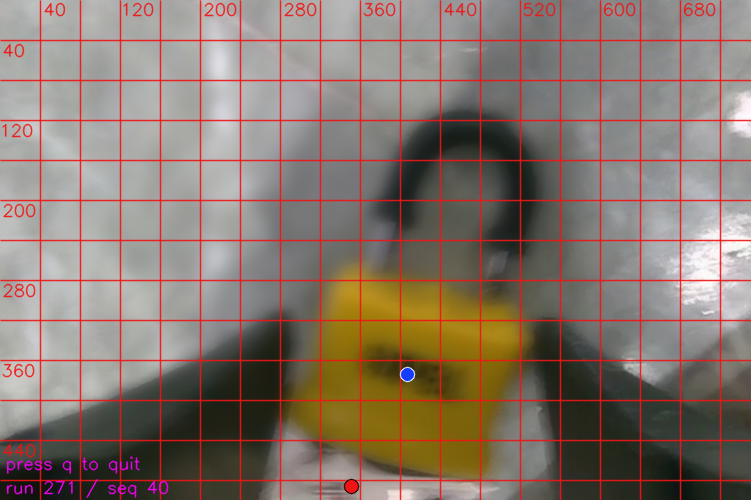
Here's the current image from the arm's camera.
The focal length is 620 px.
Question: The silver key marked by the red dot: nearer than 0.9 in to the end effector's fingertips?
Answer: No

